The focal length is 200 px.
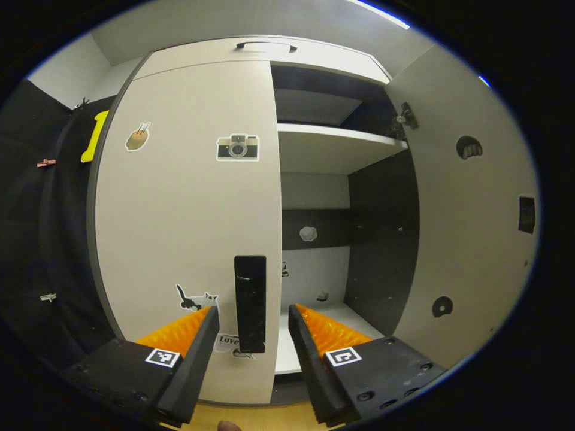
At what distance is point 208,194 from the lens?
0.20 meters

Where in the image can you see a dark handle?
(293, 49)

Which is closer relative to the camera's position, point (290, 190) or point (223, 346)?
point (223, 346)

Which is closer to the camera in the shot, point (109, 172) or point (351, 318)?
point (109, 172)

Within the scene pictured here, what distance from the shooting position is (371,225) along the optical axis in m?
0.44

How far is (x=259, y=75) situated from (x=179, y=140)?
17.4 centimetres

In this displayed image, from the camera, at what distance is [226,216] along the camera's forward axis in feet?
0.67

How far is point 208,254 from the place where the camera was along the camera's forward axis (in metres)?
0.20

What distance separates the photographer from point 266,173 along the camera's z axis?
21.4 centimetres

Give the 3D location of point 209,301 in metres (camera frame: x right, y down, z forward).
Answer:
(-0.091, 0.122, 0.199)

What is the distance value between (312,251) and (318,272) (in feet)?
0.25

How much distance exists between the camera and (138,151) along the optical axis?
0.590 ft

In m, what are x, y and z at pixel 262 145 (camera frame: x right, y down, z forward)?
(-0.028, -0.095, 0.214)

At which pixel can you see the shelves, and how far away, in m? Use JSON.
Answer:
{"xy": [336, 139], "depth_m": 0.286}

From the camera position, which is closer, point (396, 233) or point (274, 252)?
point (274, 252)

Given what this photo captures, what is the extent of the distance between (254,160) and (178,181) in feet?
0.31

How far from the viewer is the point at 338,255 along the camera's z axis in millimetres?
557

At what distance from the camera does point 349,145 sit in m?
0.31

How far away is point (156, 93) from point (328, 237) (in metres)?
0.56
